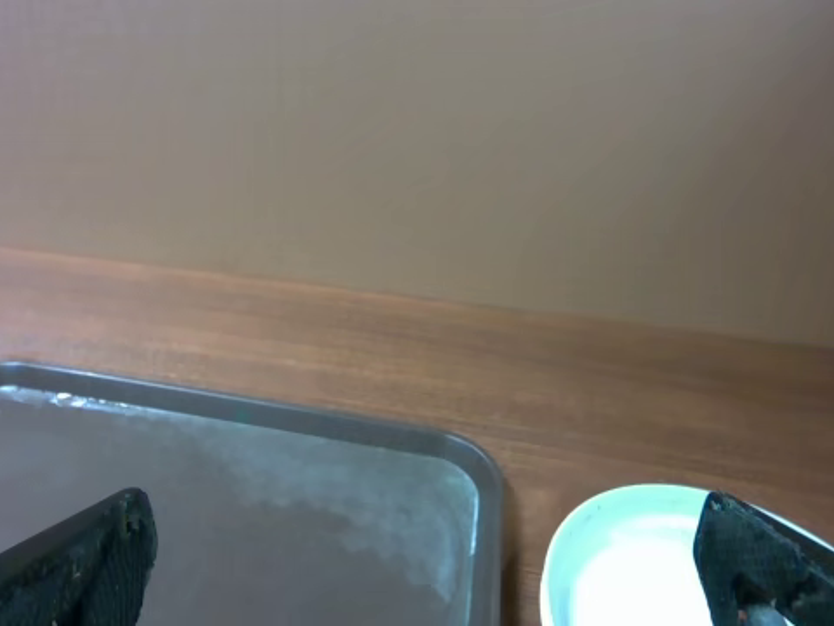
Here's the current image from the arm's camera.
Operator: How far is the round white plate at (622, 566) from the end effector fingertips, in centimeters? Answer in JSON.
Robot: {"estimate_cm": 26.6}
